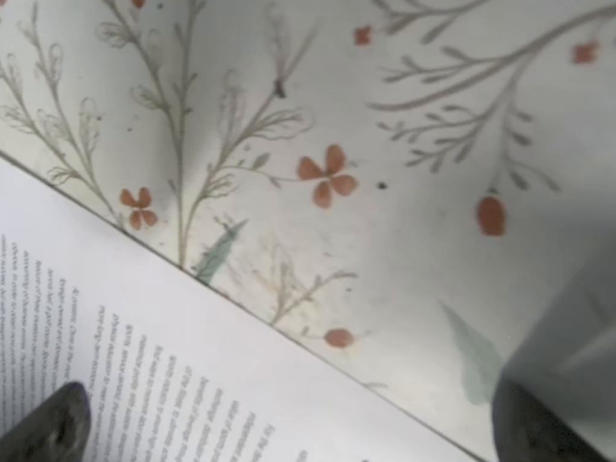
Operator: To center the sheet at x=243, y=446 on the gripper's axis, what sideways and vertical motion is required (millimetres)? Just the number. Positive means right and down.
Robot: (-15, 50)
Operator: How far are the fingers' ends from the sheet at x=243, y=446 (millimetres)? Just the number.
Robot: 57
